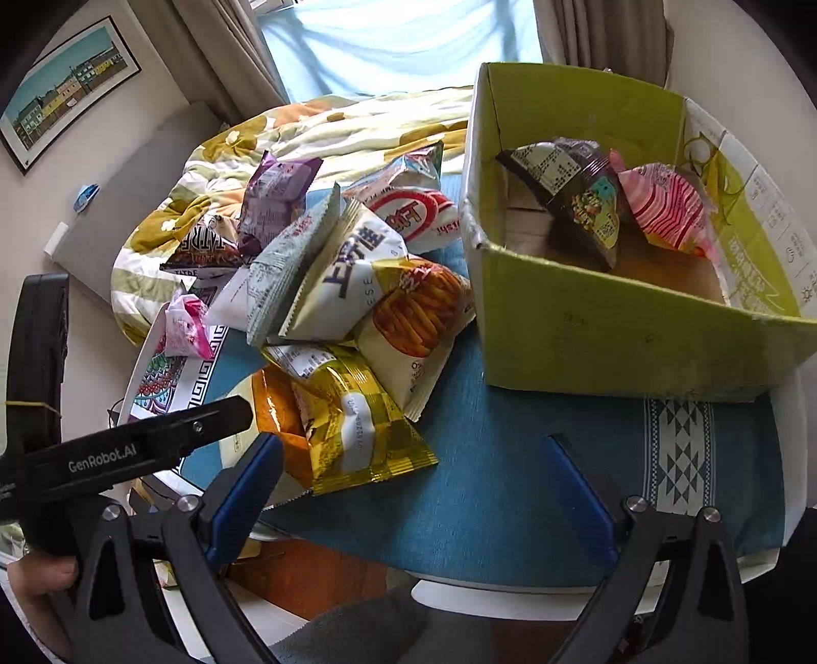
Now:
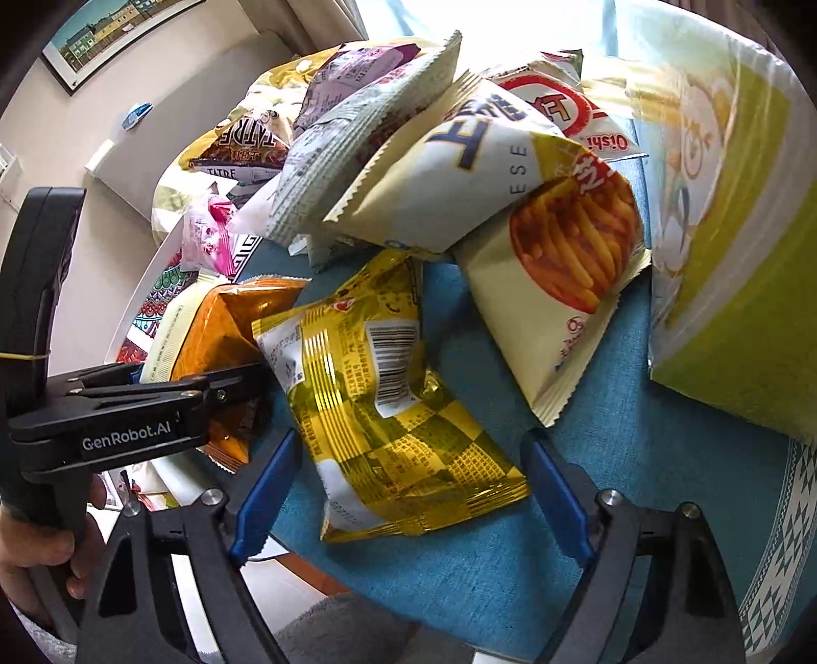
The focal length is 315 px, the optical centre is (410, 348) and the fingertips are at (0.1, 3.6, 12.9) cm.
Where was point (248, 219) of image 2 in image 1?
[217, 314]
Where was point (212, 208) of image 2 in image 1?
[187, 306]
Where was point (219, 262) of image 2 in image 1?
[201, 349]
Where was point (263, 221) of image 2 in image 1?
[230, 317]
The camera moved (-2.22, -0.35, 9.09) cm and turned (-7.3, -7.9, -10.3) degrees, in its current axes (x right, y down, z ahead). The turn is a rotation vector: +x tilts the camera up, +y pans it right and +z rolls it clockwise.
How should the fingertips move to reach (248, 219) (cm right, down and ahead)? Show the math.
Match in image 1: (217, 314)
Lens distortion: too large to triangulate
Depth by eye ~ 19.8 cm
Right of the camera ~ -12.1 cm
Down from the camera ~ -9.6 cm
From the fingertips = (right, down, depth) - fingertips = (-12.1, -9.6, 19.8) - (0.1, 3.6, 12.9) = (-12.2, -13.2, 6.9) cm
Between the fingers? no
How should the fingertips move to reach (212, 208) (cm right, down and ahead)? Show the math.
Match in image 1: (187, 306)
Lens distortion: too large to triangulate
Depth by eye ~ 21.0 cm
Right of the camera ~ -16.9 cm
Down from the camera ~ -12.0 cm
From the fingertips = (right, down, depth) - fingertips = (-16.9, -12.0, 21.0) - (0.1, 3.6, 12.9) = (-17.0, -15.6, 8.1) cm
Between the fingers? no
